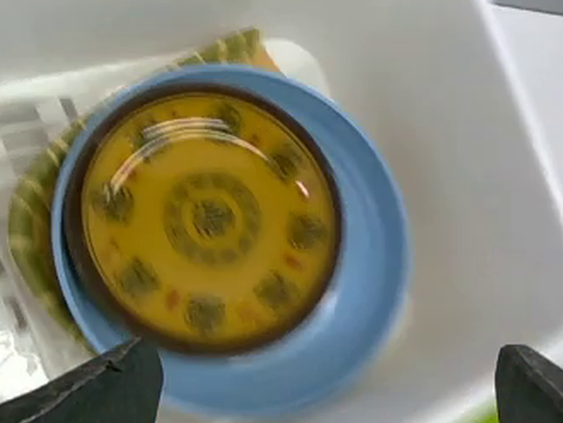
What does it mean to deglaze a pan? Loosening browned bits with liquid.
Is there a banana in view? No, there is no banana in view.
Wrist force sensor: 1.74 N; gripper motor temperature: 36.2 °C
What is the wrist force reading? The wrist force sensor reads 1.74 N.
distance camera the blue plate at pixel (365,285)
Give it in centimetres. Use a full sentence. Along the camera's viewing axis, the blue plate at pixel (365,285) is 39.9 centimetres out.
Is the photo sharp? No, the photo looks somewhat soft and blurry.
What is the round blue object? A blue plate or shallow bowl.
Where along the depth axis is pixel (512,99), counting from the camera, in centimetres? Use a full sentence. The z-distance from the camera to pixel (512,99) is 37.4 centimetres.
